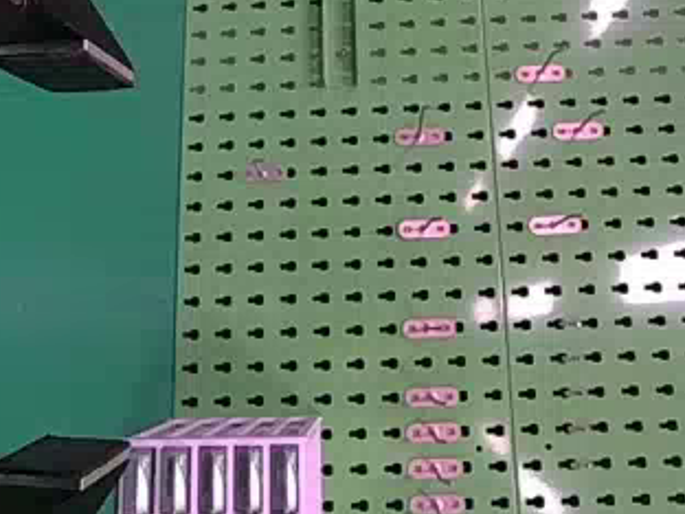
Find out if the spot at (576, 471) is farther than 1000 millimeters from the camera
Write 1 for yes and 0 for no. -> 0
Find out if the spot at (475, 429) is farther than 400 millimeters from the camera
Write 1 for yes and 0 for no. -> 1
Find out if the spot at (477, 18) is farther than 350 millimeters from the camera
Write 1 for yes and 0 for no. -> 1
Find out if the spot at (352, 367) is farther than 300 millimeters from the camera
Write 1 for yes and 0 for no. -> 1
Find out if the spot at (639, 113) is farther than 300 millimeters from the camera
Write 1 for yes and 0 for no. -> 1
Find out if the spot at (398, 286) is farther than 1100 millimeters from the camera
Write 1 for yes and 0 for no. -> 0
